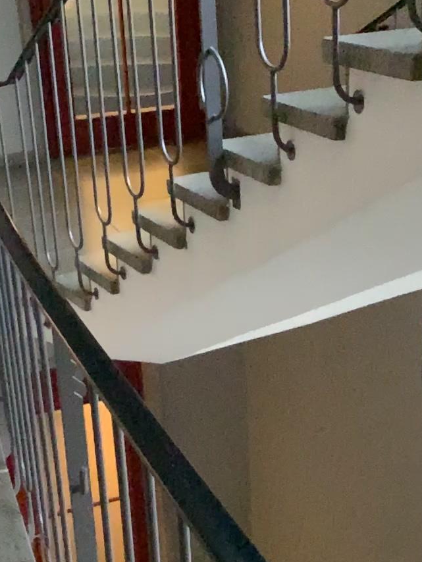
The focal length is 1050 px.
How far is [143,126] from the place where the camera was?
3189 millimetres

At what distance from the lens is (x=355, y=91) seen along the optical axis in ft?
7.32

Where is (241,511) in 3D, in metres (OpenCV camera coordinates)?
(0.14, 1.07, 4.84)

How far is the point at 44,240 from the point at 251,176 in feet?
5.13

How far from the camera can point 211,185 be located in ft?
9.59

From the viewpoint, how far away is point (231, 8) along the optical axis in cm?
250

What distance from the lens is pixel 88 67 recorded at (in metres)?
3.32

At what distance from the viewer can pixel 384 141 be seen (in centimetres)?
215

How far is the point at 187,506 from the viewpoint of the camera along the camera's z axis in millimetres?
1215

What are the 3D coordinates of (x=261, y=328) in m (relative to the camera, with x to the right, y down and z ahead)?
(0.17, 0.16, 3.53)

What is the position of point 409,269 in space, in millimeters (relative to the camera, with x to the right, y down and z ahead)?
(531, -30, 2803)

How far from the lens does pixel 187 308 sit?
11.3ft

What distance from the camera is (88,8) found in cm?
327
